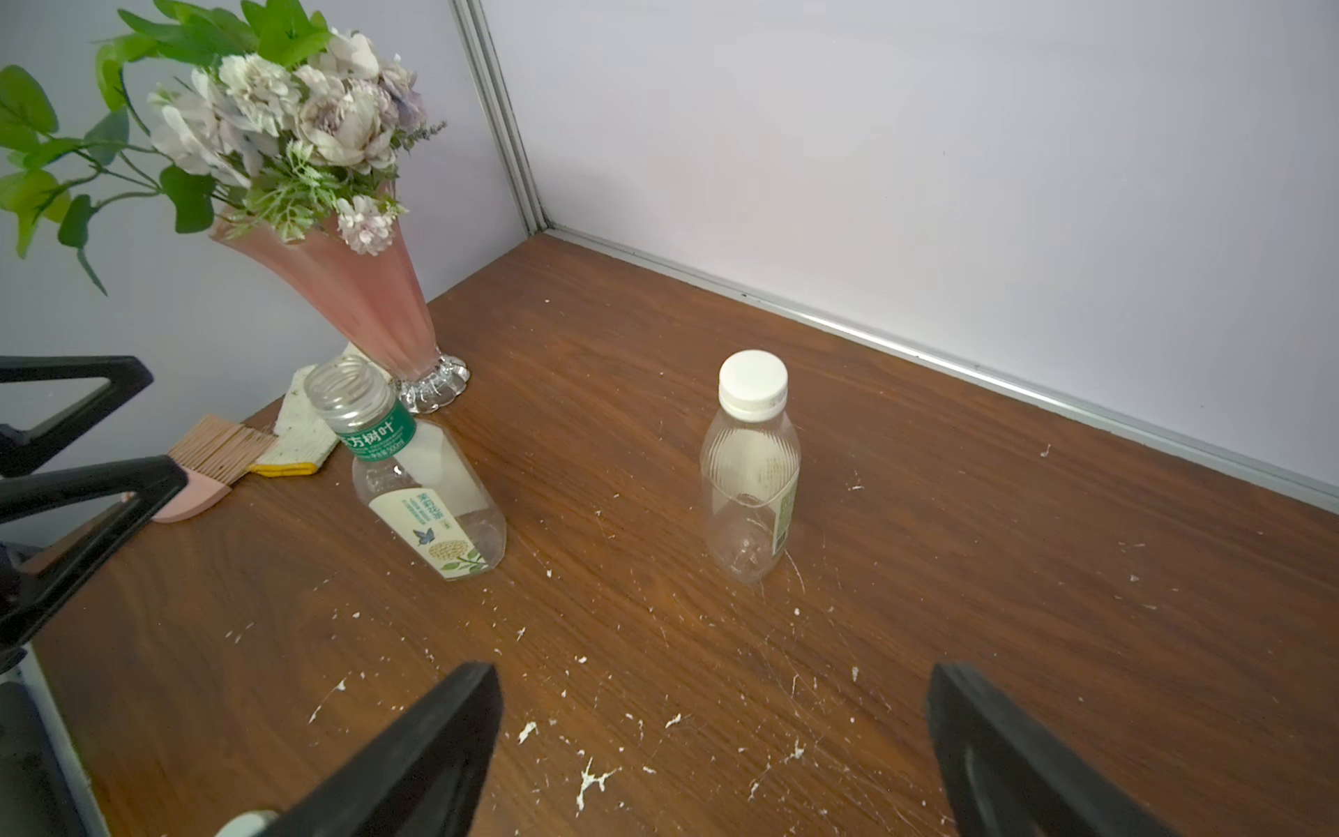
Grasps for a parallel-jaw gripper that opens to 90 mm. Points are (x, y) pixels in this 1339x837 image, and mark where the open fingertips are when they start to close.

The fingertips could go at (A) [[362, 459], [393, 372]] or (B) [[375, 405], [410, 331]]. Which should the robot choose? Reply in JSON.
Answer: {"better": "A", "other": "finger_hits_object"}

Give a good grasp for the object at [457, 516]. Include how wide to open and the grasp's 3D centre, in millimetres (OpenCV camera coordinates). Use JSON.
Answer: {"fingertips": [[301, 455], [435, 401]], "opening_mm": 82, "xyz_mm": [-212, 4, 308]}

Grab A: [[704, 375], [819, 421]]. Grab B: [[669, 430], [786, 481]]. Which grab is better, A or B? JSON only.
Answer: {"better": "A", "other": "slips"}

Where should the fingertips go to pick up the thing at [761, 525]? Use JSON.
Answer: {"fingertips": [[701, 416], [799, 424]]}

